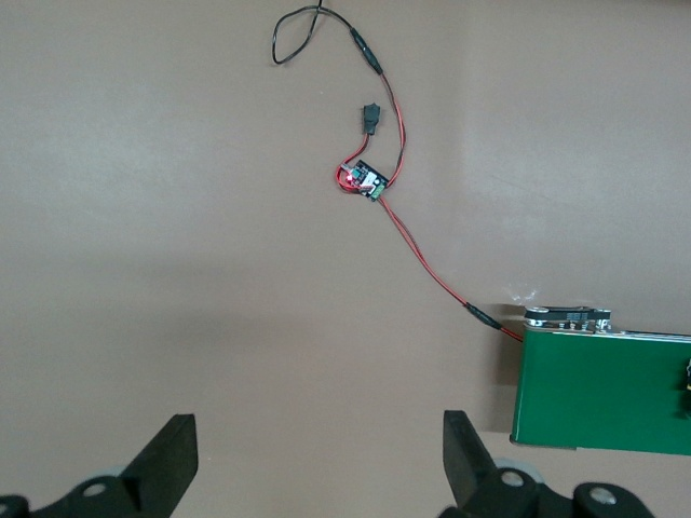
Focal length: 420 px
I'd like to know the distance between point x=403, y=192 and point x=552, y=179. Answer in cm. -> 20.2 centimetres
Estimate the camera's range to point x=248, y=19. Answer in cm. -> 54.3 centimetres
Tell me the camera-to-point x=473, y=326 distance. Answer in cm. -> 58.8 centimetres
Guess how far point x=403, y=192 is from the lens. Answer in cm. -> 56.8 centimetres
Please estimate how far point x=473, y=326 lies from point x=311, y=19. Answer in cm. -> 46.7 centimetres
